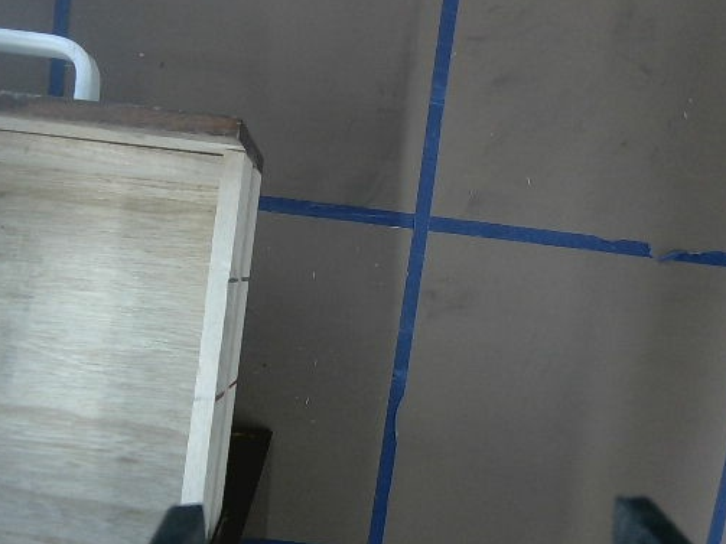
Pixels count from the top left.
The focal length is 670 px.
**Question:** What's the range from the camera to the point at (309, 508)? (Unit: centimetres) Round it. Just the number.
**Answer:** 47

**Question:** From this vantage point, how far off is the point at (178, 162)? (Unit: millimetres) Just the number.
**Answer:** 301

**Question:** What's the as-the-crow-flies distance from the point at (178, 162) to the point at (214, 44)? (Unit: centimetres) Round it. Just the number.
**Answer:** 16

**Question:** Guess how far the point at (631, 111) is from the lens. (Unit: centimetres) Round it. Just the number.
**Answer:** 43

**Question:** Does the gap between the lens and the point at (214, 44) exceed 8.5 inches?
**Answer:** yep

